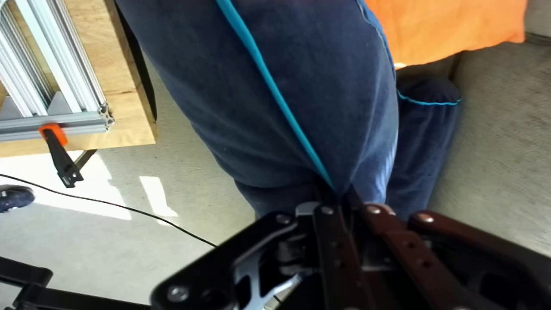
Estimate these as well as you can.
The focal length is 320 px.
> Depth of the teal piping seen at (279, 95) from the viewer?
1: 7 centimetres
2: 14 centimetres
2
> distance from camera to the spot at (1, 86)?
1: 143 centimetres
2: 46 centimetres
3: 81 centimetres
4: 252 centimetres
2
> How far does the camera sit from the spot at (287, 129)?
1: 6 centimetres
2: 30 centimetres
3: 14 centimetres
3
